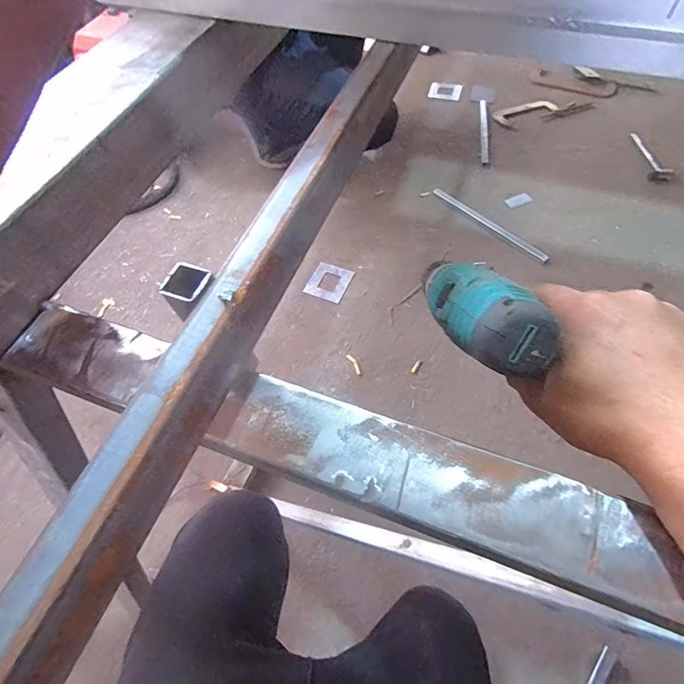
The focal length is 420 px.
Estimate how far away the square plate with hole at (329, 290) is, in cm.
119.0
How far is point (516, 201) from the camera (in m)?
1.31
